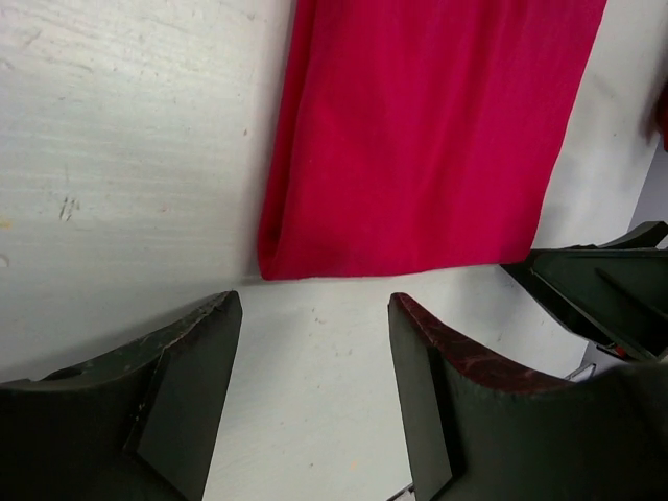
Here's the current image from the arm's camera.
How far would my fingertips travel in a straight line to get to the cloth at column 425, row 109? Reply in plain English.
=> Something like 4.0 inches.
